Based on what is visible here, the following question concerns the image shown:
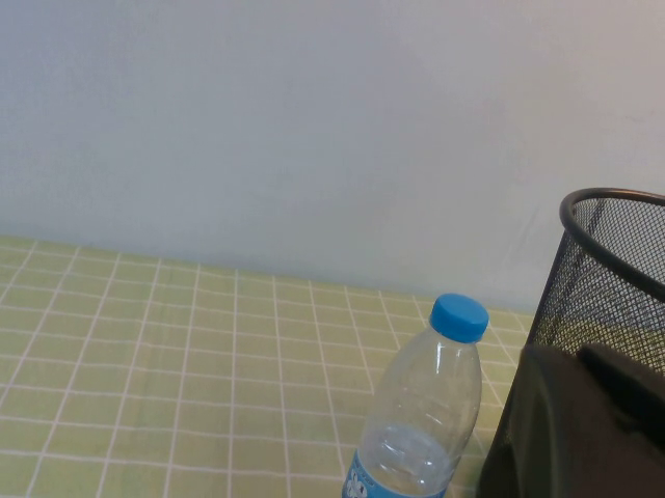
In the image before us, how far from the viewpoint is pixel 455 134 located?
2.449ft

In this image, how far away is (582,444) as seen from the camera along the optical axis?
0.08 metres

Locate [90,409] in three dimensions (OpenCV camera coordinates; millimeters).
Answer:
(-197, 126, 525)

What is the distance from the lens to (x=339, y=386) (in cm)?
61.7

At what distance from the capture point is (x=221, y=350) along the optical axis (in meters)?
0.63

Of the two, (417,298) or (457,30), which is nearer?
(457,30)

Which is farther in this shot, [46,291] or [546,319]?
[46,291]

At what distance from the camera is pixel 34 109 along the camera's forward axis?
2.234ft

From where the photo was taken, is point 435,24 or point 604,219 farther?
point 435,24

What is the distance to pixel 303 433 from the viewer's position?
1.803ft

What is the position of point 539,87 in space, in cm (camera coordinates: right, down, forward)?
(24.4, -19.7, 73.0)

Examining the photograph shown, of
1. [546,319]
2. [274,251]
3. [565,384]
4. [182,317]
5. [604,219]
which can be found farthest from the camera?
[274,251]

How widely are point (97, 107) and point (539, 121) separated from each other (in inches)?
19.94

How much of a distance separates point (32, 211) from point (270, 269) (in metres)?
0.29

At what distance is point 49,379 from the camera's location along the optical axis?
0.55 meters

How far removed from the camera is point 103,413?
524mm

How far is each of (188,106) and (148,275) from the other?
0.20 meters

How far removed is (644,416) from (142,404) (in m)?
0.51

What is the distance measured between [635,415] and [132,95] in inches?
26.65

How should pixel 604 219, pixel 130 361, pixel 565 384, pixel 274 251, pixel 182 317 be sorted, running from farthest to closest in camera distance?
pixel 274 251, pixel 182 317, pixel 130 361, pixel 604 219, pixel 565 384

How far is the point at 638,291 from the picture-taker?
0.35 meters

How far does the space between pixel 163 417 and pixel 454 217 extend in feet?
1.46

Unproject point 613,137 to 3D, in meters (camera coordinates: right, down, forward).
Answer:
(0.349, -0.147, 0.775)
